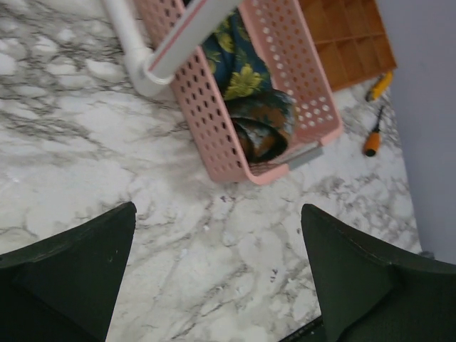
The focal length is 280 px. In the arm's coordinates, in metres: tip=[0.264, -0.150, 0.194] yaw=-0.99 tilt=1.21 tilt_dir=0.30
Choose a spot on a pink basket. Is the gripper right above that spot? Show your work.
Pink basket: pixel (276, 25)
Where the gripper would land: (121, 226)
Gap right in the image ≈ 0.184 m
Gap up in the image ≈ 0.305 m
Image right, in the arm's axes = (cos(yaw), sin(yaw)) = (cos(-0.99), sin(-0.99)) = (0.549, -0.836)
Image up, in the arm's axes = (-sin(yaw), cos(yaw)) = (0.836, 0.549)
Move = gap right × image right + gap up × image up = 0.184 × (0.549, -0.836) + 0.305 × (0.836, 0.549) = (0.356, 0.014) m
Target = tip + move = (0.264, -0.150) + (0.356, 0.014) = (0.620, -0.136) m
Distance to move = √(0.356² + 0.014²) = 0.356 m
Lined up (within 0.02 m)? 0.356 ≥ 0.02, so no
